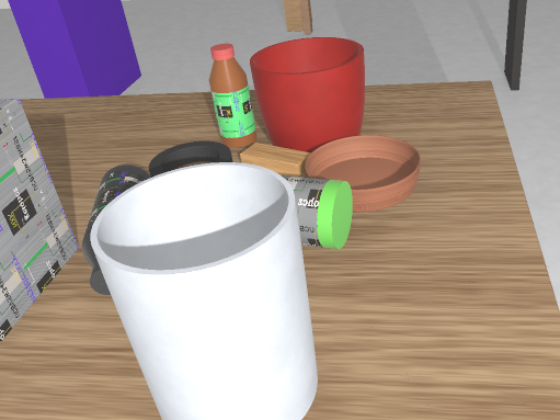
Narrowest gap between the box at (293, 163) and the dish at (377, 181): 11 millimetres
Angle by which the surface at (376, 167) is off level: 0°
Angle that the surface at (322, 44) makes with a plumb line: 2°
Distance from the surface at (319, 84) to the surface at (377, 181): 141 millimetres
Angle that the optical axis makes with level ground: 32°
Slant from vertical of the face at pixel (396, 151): 11°
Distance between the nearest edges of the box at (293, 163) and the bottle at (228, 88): 46 millimetres
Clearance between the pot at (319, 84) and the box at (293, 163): 20 millimetres
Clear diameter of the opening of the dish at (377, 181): 134 millimetres
